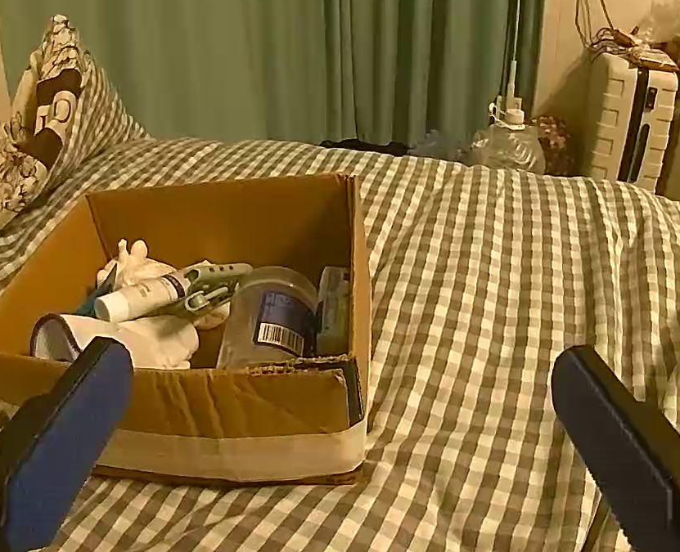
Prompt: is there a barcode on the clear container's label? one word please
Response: yes

Prompt: Range to the spot at (460, 527)? Use inches. A rough figure will do.
Response: 10 inches

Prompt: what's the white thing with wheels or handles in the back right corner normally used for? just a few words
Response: packing stuff for travel

Prompt: What's the range from the camera to the suitcase seen at (628, 124)? Use inches. A rough figure will do.
Response: 57 inches

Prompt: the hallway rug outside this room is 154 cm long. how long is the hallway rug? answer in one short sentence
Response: the hallway rug is 154 cm long.

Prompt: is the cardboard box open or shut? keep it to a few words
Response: it's open

Prompt: The open cardboard box seen at (214, 415) or the white tube seen at (138, 300): which one is farther away from the camera?
Response: the white tube

